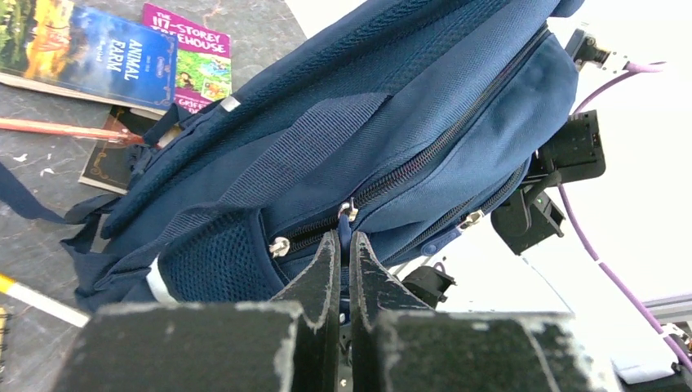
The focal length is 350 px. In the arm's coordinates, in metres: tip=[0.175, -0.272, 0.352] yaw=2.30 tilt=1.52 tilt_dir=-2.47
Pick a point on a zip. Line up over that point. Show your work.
Zip: at (303, 237)
Going straight down, the gripper lands at: (264, 284)
Error right in the image ≈ 0.006 m
Error up in the image ≈ 0.020 m
Image right, in the arm's axes = (cos(yaw), sin(yaw)) = (cos(2.30), sin(2.30)) = (-0.666, 0.746)
Image up, in the arm's axes = (-sin(yaw), cos(yaw)) = (-0.746, -0.666)
Move = error right × image right + error up × image up = 0.006 × (-0.666, 0.746) + 0.020 × (-0.746, -0.666) = (-0.019, -0.009) m
Goal = tip + move = (0.175, -0.272) + (-0.019, -0.009) = (0.156, -0.281) m
Distance to move = √((-0.019)² + (-0.009)²) = 0.021 m
Lined up already (within 0.02 m)? 0.021 ≥ 0.02, so no
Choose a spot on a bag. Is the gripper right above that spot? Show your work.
Bag: at (385, 130)
Going straight down, the gripper lands at: (264, 284)
Error right in the image ≈ 0.009 m
Error up in the image ≈ 0.058 m
Image right, in the arm's axes = (cos(yaw), sin(yaw)) = (cos(2.30), sin(2.30)) = (-0.666, 0.746)
Image up, in the arm's axes = (-sin(yaw), cos(yaw)) = (-0.746, -0.666)
Move = error right × image right + error up × image up = 0.009 × (-0.666, 0.746) + 0.058 × (-0.746, -0.666) = (-0.049, -0.032) m
Goal = tip + move = (0.175, -0.272) + (-0.049, -0.032) = (0.126, -0.304) m
Distance to move = √((-0.049)² + (-0.032)²) = 0.059 m
Lined up (within 0.02 m)? 0.059 ≥ 0.02, so no
